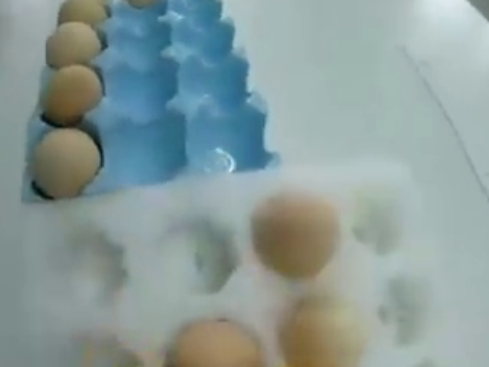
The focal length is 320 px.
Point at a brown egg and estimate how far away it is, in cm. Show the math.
Location: (295, 225)
Endpoints: (252, 235), (338, 235)
Apparent size = 338 - 252 = 86 px
Real size ~ 3.9 cm
Distance = focal length * real size / apparent size = 320 * 3.9 / 86 = 14.5 cm
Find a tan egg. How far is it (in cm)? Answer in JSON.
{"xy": [74, 43], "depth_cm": 17.2}
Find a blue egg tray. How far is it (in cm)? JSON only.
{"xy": [179, 112], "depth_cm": 17.3}
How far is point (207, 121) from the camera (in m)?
0.18
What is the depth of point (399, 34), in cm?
32.6
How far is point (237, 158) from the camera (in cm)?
17.5
